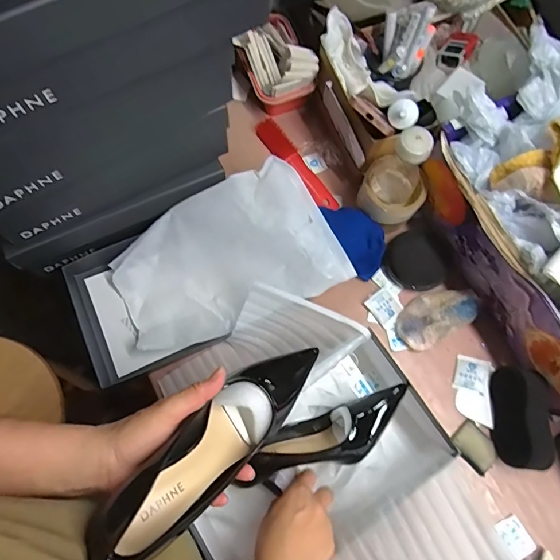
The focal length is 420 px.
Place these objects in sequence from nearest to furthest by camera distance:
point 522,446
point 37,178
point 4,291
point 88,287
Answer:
point 37,178, point 522,446, point 88,287, point 4,291

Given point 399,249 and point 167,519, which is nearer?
point 167,519

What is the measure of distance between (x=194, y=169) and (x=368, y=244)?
0.269 meters

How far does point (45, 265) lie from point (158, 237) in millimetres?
163

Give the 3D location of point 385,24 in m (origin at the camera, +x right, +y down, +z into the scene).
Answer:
(0.154, -0.370, 0.612)

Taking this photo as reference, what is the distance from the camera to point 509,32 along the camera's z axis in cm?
64.3

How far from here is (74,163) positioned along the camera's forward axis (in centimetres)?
43.2

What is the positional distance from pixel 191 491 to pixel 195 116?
0.386m

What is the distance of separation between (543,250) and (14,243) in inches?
24.75

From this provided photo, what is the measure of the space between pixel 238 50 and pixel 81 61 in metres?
0.408

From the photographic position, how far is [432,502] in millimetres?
460

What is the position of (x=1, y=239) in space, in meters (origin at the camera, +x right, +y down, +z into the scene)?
(-0.329, -0.048, 0.497)

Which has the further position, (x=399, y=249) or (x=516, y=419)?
(x=399, y=249)

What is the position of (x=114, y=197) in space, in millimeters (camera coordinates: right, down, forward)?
(-210, -105, 535)

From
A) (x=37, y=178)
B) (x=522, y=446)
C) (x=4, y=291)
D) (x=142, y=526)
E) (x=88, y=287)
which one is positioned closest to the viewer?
(x=142, y=526)

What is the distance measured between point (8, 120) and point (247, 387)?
0.989ft

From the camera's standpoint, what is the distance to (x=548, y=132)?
0.478 metres

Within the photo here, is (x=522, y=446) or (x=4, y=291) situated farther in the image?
(x=4, y=291)

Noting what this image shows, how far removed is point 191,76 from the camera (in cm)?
41.6

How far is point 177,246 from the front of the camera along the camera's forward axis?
1.893ft

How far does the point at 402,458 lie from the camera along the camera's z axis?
1.750ft

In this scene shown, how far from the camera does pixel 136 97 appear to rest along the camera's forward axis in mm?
399

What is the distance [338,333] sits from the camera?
521 millimetres
